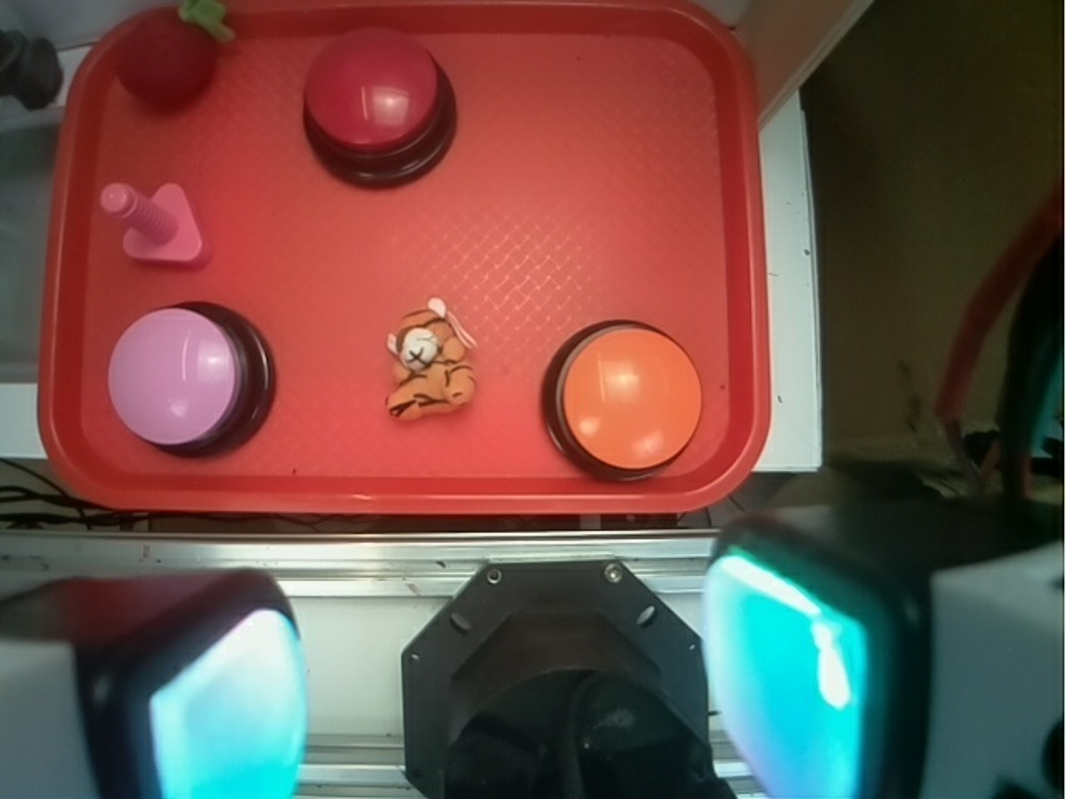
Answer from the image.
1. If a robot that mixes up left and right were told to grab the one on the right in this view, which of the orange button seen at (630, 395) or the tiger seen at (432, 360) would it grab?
the tiger
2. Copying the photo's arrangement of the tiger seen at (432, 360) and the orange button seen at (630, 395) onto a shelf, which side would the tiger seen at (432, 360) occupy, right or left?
left
